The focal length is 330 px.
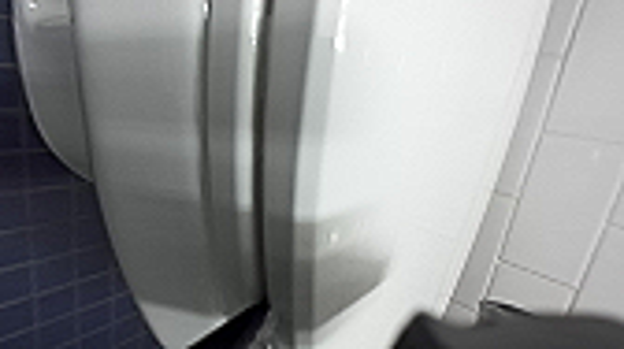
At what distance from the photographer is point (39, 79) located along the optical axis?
1.234 ft

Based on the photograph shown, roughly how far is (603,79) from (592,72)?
0.01 metres

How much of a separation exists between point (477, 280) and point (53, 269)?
0.57 metres

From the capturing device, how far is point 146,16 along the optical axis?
9.8 centimetres

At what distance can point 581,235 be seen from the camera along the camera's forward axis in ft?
1.15

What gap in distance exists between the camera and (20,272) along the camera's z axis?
438 mm

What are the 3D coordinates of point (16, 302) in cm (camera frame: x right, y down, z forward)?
(-39.1, 15.9, 44.4)

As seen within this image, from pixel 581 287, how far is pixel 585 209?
83mm

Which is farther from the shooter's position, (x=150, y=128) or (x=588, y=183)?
(x=588, y=183)

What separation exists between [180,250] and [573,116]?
1.356ft

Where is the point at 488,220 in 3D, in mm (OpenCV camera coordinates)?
(218, 45, 401)

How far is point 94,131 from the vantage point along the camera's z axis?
0.12m

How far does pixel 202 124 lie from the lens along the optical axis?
0.336 ft

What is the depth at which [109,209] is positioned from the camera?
0.432 feet

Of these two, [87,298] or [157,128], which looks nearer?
[157,128]

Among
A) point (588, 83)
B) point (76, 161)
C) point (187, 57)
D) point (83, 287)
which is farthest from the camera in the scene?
point (83, 287)

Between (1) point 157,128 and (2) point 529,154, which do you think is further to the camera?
(2) point 529,154

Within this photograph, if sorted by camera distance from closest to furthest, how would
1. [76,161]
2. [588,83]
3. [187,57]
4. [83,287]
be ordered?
[187,57], [588,83], [76,161], [83,287]

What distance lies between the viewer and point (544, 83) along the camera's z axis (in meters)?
0.37

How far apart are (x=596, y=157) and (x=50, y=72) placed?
58.9 centimetres

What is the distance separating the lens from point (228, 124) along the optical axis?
9.6 centimetres

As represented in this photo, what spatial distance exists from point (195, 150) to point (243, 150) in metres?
0.02

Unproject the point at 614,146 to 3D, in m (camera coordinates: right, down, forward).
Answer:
(0.310, -0.038, 0.333)
